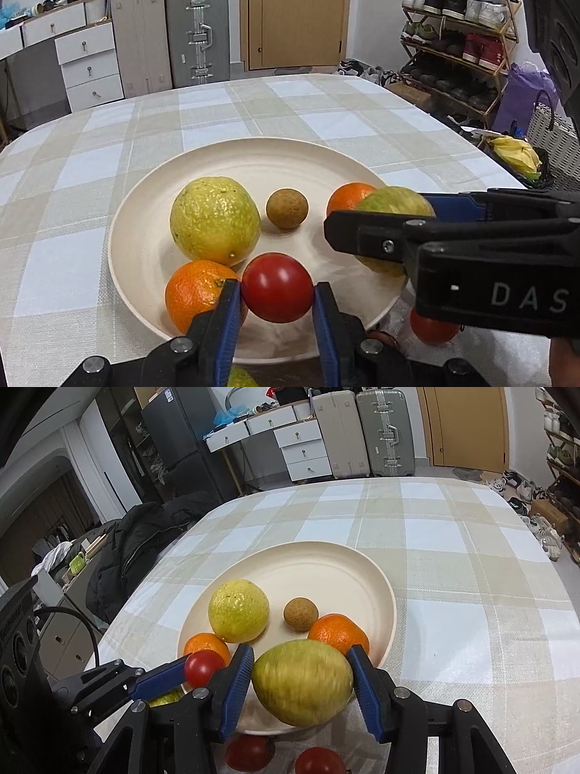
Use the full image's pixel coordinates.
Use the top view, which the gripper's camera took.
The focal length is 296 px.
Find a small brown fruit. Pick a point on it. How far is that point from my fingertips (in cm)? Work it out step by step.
Where the fingertips would meet: at (276, 290), depth: about 13.1 cm
Small brown fruit: at (287, 209), depth: about 22.6 cm
Ahead = object depth - fingertip depth = 22.6 - 13.1 = 9.5 cm
Right of the fingertips: about 0.8 cm
Down from the fingertips: about -3.7 cm
Distance = sqrt(ahead^2 + right^2 + down^2) = sqrt(9.5^2 + 0.8^2 + (-3.7)^2) = 10.2 cm
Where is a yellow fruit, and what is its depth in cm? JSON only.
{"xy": [215, 218], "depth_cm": 16.8}
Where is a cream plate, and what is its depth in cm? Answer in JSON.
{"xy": [247, 156], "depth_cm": 29.6}
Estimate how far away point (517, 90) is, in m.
1.011
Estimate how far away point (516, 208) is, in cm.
9.7
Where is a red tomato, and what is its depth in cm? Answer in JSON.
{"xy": [277, 293], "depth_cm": 11.2}
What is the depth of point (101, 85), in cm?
154.8
